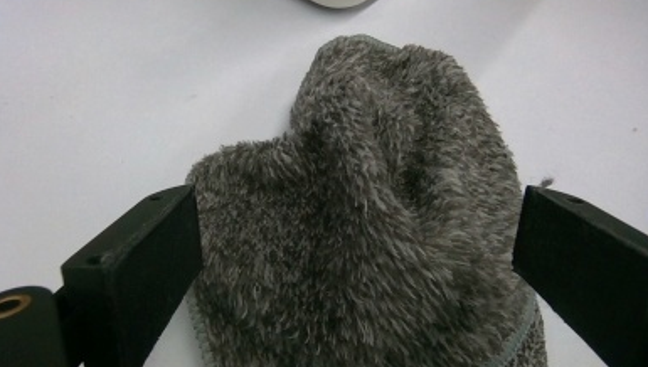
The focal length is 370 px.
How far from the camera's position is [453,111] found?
0.547 ft

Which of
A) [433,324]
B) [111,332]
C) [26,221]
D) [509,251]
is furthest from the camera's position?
[26,221]

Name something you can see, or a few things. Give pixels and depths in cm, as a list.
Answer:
- cloth [372,108]: 12.6 cm

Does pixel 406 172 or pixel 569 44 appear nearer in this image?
pixel 406 172

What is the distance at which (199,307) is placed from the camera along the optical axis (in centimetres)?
13.8

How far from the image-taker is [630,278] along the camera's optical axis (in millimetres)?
66

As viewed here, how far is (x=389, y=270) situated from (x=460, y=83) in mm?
116

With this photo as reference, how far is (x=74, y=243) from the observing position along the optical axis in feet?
0.582

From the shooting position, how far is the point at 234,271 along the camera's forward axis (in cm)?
13.4

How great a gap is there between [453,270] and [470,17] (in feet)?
0.740

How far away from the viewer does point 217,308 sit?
13.3 cm

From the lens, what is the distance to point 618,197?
0.195 m

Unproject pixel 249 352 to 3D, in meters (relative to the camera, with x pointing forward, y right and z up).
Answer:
(0.127, -0.026, -0.058)

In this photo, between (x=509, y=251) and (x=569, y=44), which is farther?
(x=569, y=44)

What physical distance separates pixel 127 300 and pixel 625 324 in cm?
9.0

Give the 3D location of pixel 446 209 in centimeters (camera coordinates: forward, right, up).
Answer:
(12.1, 4.1, -0.9)

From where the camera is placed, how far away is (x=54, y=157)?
0.200 meters

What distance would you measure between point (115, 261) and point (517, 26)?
29.1cm
